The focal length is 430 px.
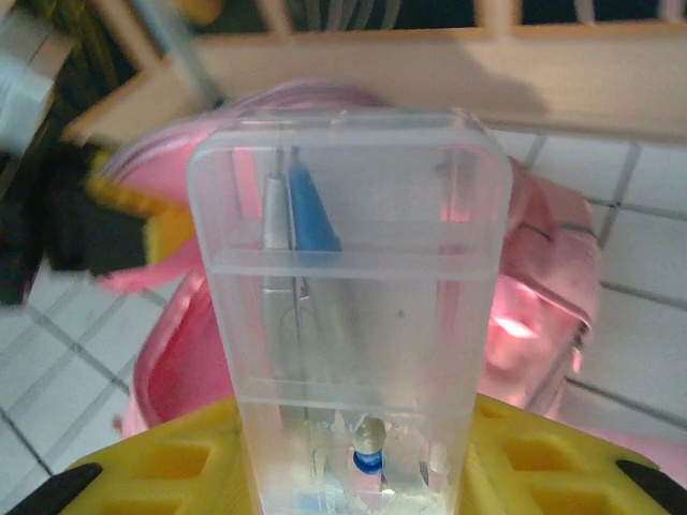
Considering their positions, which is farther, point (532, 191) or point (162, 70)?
point (162, 70)

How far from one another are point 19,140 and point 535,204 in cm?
35.9

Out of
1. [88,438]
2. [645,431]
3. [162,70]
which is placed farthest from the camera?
[162,70]

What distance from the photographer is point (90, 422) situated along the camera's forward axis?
17.58 inches

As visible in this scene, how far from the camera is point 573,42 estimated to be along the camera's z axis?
18.01 inches

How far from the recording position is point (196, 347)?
0.39m

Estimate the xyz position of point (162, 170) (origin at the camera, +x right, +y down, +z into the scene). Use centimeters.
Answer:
(-9.6, -4.9, 22.5)

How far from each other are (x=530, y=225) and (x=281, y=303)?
12.97 inches

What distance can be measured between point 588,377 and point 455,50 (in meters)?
0.42

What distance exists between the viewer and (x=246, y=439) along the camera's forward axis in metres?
0.07

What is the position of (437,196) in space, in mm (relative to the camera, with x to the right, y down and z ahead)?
(12, -8, 54)

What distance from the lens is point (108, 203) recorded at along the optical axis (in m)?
0.22

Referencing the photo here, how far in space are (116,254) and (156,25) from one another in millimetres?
722

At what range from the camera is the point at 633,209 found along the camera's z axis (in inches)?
16.38

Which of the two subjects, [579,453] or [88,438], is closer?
[579,453]

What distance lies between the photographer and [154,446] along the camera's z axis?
0.07m

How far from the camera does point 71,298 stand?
0.59 metres

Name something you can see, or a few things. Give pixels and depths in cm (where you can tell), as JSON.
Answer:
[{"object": "bag", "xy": [542, 291], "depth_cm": 28.6}, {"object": "clear case", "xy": [348, 322]}]
